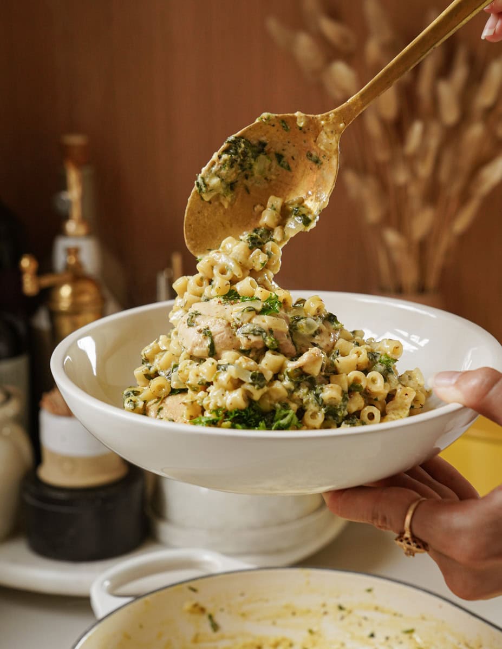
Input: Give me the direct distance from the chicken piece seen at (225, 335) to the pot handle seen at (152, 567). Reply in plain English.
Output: Somewhere around 22.1 cm.
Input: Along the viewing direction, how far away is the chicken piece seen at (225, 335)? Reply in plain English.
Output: The chicken piece seen at (225, 335) sits about 51.1 cm away.
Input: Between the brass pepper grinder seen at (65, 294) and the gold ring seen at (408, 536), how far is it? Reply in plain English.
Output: About 43.4 cm apart.
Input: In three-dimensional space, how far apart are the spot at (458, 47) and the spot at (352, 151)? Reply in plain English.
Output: It comes to 12.2 cm.
